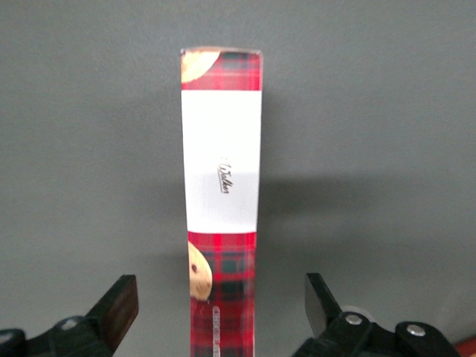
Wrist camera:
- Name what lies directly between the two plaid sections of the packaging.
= A white panel with dark lettering
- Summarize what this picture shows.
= A slim plaid and white cookie box is in view against a grey background, with a black gripper's fingers at the bottom of the frame.
- How far apart are the fingertips and the long plaid red cookie box at [221, 193]? Give it in centimeters. Number only.
= 5.2
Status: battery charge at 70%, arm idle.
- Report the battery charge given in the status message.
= The battery charge is 70%.
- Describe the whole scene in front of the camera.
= A narrow box with red and dark plaid ends, a white middle section and pictures of cookies is seen against a plain grey surface. Two black gripper fingers reach in from the lower left and lower right. A soft shadow falls on the grey surface to the right of the box.
